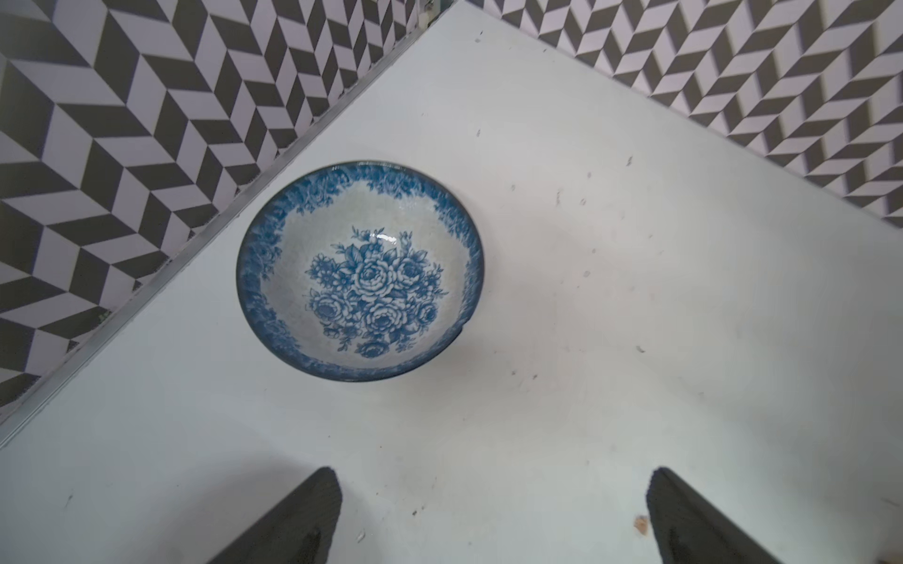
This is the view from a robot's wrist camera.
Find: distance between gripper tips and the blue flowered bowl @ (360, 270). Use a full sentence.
The blue flowered bowl @ (360, 270) sits 18.4cm from the gripper's fingertips.

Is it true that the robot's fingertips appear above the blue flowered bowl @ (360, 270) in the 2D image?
No.

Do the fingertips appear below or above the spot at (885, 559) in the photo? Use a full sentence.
The fingertips appear above the spot at (885, 559) in the photo.

